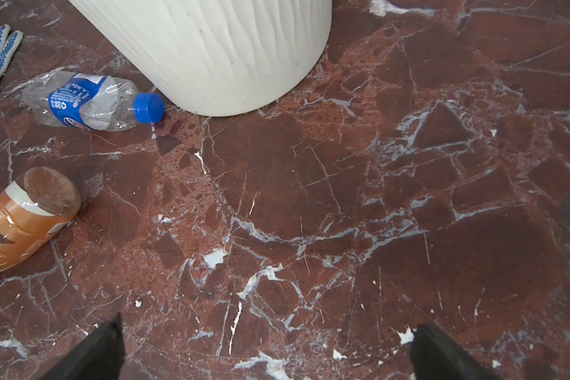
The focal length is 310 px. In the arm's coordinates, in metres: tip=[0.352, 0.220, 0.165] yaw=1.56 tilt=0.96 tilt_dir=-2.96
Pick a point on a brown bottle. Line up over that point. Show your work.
Brown bottle: at (36, 206)
Where the gripper would land: (316, 331)
Offset right in the picture ≈ -0.229 m
Offset up in the picture ≈ 0.094 m
Picture right, in the arm's axes = (cos(yaw), sin(yaw)) = (cos(1.56), sin(1.56)) = (0.011, 1.000)
Picture up, in the arm's axes = (-sin(yaw), cos(yaw)) = (-1.000, 0.011)
Move = offset right × picture right + offset up × picture up = -0.229 × (0.011, 1.000) + 0.094 × (-1.000, 0.011) = (-0.097, -0.228) m
Goal = tip + move = (0.352, 0.220) + (-0.097, -0.228) = (0.255, -0.008) m
Length of the move = √((-0.097)² + (-0.228)²) = 0.248 m
Already lined up (within 0.02 m)? 0.248 ≥ 0.02, so no
